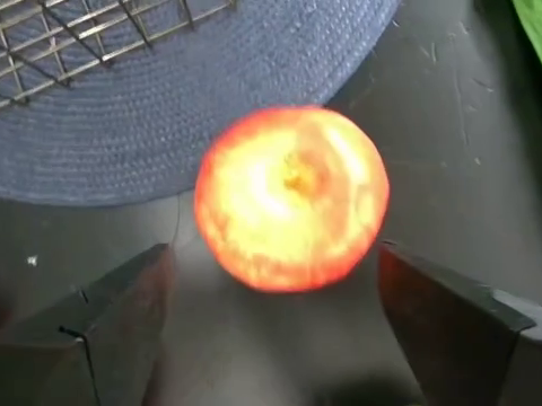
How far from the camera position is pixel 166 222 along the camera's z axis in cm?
18.5

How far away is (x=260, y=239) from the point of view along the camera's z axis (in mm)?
120

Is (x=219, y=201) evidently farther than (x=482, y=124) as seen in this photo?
No

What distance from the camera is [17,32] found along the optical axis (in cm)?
20.0

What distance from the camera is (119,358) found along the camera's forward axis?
6.9cm

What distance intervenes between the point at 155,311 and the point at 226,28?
0.166 metres

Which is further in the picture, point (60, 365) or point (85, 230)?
point (85, 230)

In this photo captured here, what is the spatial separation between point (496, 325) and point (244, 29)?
0.186m

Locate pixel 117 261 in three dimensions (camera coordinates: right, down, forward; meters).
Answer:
(-0.079, 0.030, 0.182)

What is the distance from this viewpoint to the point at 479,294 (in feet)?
0.244

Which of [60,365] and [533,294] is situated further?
[533,294]

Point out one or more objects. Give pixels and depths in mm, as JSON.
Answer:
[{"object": "smooth red-yellow apple", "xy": [291, 196], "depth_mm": 122}]

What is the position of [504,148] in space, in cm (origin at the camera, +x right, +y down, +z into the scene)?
(11.7, -2.8, 19.1)

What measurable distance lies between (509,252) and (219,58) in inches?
6.95

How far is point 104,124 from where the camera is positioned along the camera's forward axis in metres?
0.192

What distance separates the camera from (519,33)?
201 millimetres

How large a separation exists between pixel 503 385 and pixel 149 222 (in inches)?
6.28

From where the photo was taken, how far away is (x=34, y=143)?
0.189 meters
